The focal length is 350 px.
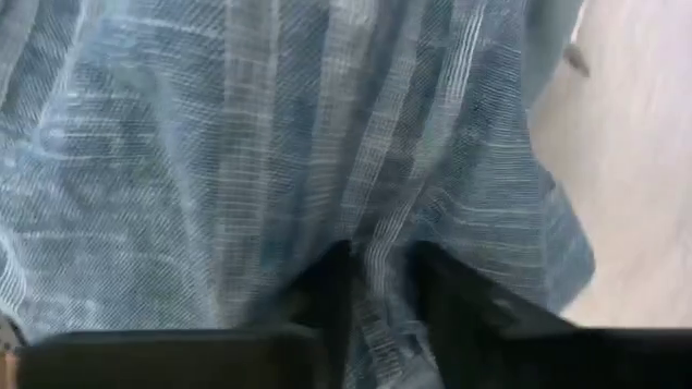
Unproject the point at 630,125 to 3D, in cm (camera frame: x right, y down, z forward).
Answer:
(14.8, -3.6, 18.1)

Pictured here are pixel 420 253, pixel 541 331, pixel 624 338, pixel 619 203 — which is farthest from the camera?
pixel 619 203

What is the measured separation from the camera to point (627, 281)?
0.192 meters

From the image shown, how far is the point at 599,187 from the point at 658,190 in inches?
1.32

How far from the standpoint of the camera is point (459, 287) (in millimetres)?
73

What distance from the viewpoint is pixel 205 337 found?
0.116ft

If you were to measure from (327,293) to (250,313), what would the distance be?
3.0 centimetres

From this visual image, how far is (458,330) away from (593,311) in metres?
0.172

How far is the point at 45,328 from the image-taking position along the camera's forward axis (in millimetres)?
101

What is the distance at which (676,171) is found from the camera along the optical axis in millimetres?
186

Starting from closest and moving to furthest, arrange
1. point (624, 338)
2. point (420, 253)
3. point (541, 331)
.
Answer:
point (624, 338), point (541, 331), point (420, 253)

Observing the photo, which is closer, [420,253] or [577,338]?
[577,338]

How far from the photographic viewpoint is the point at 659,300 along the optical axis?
0.637 feet

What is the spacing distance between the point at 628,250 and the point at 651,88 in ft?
0.281

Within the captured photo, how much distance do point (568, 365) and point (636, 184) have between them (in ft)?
0.644

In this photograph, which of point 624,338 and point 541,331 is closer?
point 624,338

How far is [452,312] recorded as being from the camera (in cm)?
7.4

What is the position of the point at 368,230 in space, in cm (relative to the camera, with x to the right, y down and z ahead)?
(0.6, 1.0, 9.7)

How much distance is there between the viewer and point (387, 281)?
0.093m

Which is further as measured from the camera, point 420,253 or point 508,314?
point 420,253

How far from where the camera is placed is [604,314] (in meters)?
0.193

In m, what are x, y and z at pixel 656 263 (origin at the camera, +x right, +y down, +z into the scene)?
(0.172, 0.038, 0.191)

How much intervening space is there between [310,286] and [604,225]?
18.5cm
